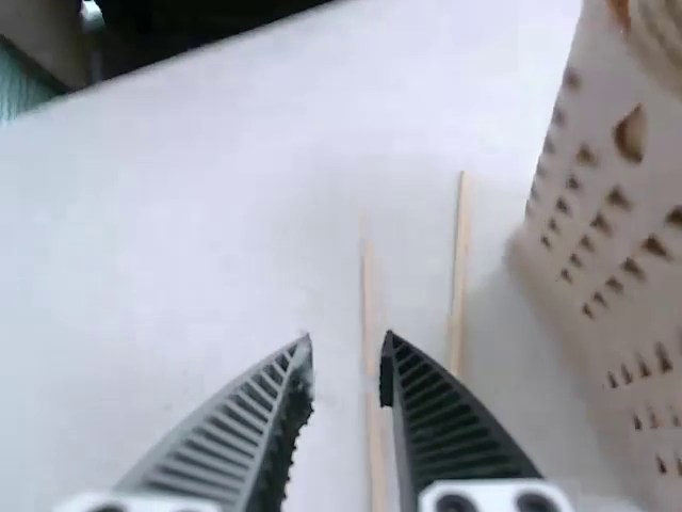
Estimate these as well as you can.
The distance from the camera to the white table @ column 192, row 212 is 32 cm.
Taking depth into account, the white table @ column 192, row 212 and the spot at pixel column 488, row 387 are 21 cm apart.
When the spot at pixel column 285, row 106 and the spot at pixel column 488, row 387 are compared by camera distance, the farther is the spot at pixel column 285, row 106.
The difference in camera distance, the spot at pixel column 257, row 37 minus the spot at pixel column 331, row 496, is 15 cm.
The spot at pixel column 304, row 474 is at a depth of 23 cm.
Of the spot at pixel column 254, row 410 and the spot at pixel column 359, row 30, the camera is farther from the spot at pixel column 359, row 30.
